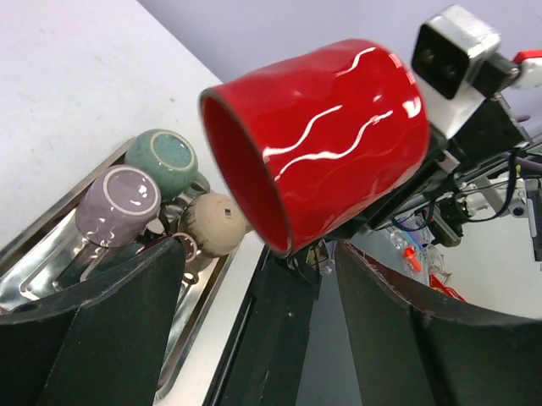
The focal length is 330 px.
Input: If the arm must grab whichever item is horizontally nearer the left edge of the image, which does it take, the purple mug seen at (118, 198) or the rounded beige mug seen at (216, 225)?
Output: the purple mug
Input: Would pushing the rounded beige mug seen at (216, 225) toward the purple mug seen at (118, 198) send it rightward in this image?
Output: no
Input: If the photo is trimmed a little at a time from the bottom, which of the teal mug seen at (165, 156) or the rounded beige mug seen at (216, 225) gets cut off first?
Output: the rounded beige mug
